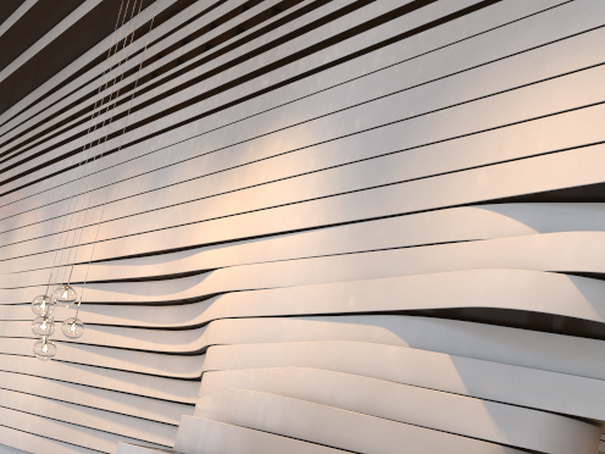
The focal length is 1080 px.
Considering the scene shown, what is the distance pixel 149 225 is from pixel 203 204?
3.25ft

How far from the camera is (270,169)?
23.3ft

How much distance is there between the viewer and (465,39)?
220 inches

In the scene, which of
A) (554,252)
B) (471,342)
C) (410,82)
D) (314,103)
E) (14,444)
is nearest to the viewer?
(554,252)

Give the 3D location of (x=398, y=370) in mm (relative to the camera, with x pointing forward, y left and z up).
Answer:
(4914, -441, -656)

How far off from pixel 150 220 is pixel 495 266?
4494 mm

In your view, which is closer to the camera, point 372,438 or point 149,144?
point 372,438

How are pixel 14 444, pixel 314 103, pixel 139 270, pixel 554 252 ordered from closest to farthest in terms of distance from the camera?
pixel 554 252 < pixel 314 103 < pixel 139 270 < pixel 14 444

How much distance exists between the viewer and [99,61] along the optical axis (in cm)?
1196

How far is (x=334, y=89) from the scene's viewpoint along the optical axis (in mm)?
6643

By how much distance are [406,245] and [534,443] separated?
1331 millimetres

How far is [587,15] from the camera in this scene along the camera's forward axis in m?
4.77

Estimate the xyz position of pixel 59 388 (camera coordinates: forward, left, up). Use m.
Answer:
(9.97, 2.25, -1.49)

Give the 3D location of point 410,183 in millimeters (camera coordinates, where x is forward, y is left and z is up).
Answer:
(5570, -553, 218)

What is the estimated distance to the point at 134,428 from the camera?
9029 mm

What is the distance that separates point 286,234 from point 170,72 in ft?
10.9

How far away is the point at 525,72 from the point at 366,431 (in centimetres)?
179

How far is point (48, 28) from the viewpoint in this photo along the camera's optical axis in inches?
491

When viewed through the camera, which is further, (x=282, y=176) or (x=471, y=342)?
(x=282, y=176)

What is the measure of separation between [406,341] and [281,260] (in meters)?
1.64

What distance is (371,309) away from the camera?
5371mm

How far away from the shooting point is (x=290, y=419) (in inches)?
186
